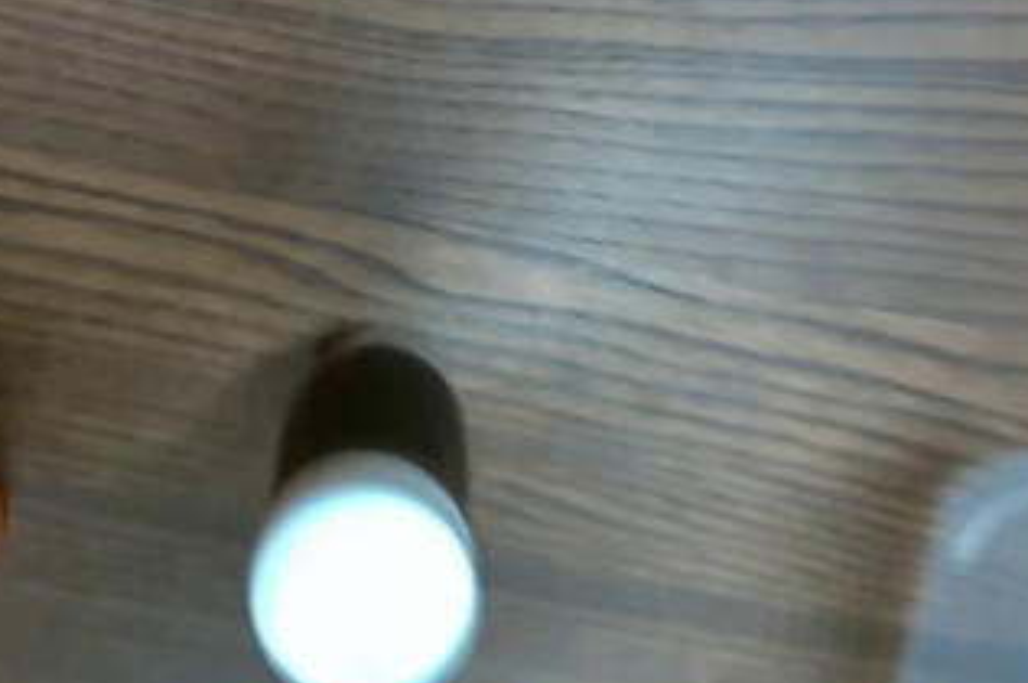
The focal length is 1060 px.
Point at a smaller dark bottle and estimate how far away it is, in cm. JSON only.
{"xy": [362, 561], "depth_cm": 13.2}
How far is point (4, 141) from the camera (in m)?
0.23
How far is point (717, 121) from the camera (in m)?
0.23
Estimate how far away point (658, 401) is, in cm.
24.3
